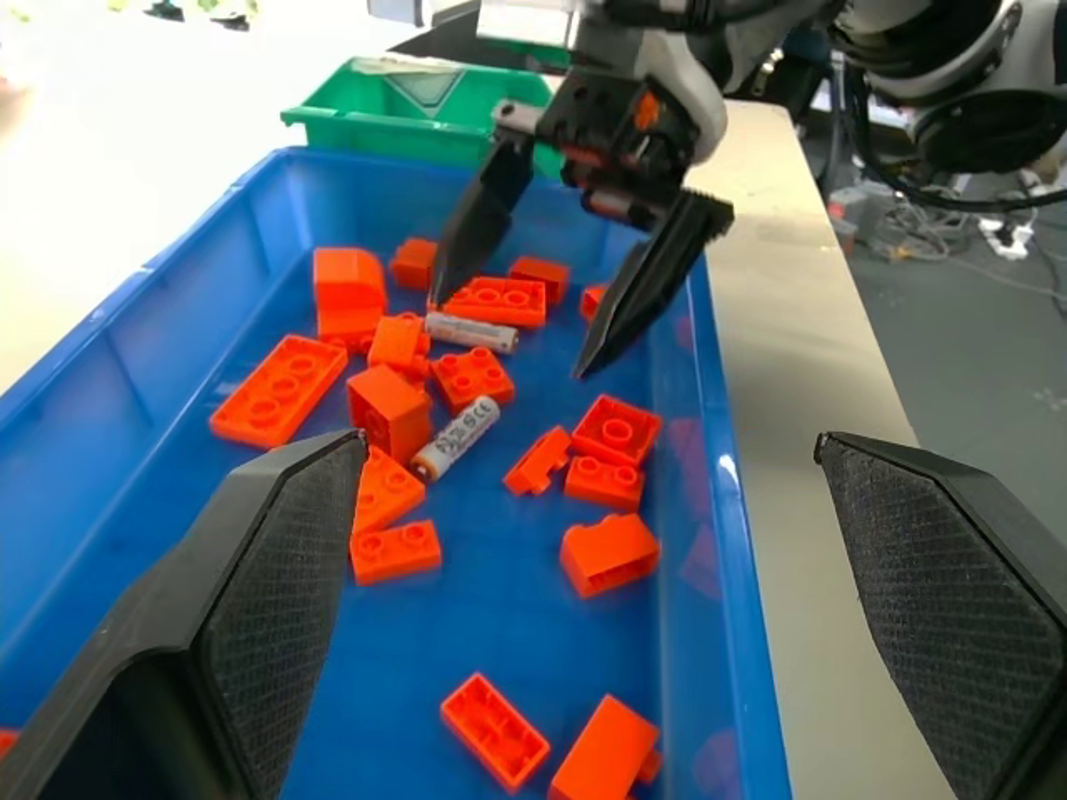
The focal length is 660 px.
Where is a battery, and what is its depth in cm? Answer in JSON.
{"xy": [435, 459], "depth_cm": 25.5}
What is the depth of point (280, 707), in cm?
6.9
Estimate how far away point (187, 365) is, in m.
0.276
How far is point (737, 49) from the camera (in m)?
0.245
